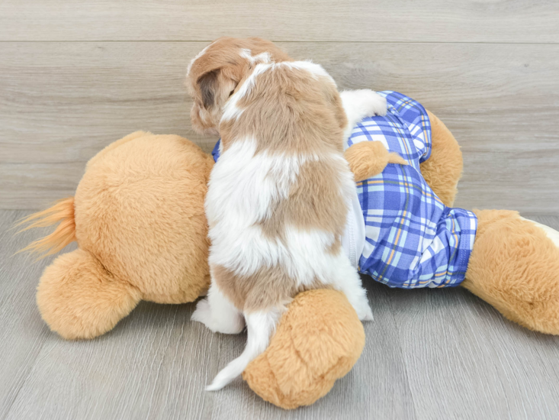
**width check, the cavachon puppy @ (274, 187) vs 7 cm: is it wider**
yes

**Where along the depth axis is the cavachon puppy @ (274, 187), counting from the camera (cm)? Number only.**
48.7

